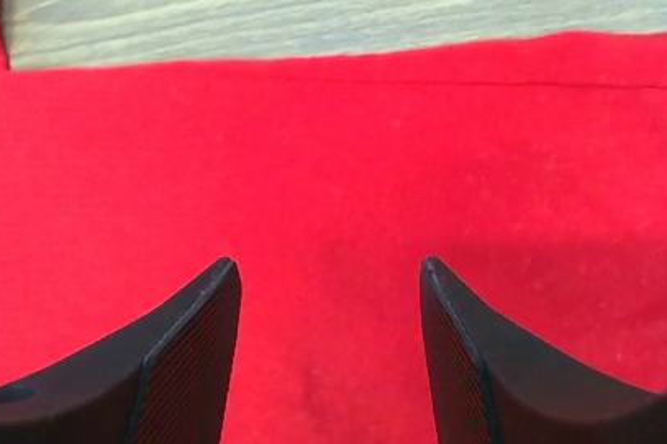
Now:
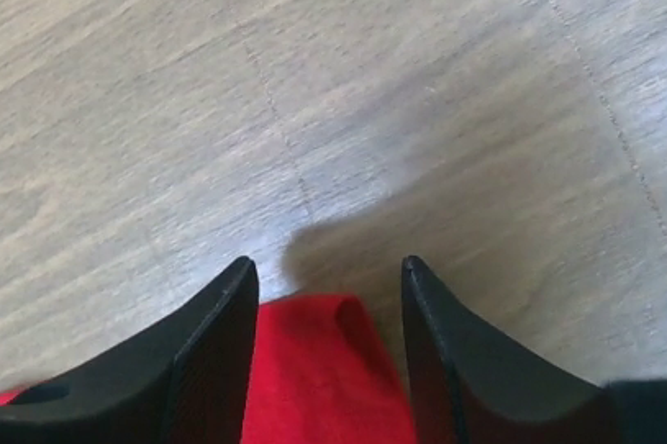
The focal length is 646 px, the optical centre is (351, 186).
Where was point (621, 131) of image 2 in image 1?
out of view
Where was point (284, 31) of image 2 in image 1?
out of view
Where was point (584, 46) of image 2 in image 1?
out of view
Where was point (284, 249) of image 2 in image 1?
out of view
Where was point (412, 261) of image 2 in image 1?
on the gripper
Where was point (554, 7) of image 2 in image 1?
out of view
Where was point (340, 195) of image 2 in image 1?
out of view
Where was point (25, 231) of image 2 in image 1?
out of view
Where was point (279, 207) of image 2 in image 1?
out of view
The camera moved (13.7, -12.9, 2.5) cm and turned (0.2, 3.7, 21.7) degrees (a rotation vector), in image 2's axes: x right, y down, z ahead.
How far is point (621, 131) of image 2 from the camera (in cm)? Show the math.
In image 1: out of view, so can't triangulate
Estimated depth: about 13.8 cm
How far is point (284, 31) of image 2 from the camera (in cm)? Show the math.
In image 1: out of view, so can't triangulate
Estimated depth: about 15.7 cm
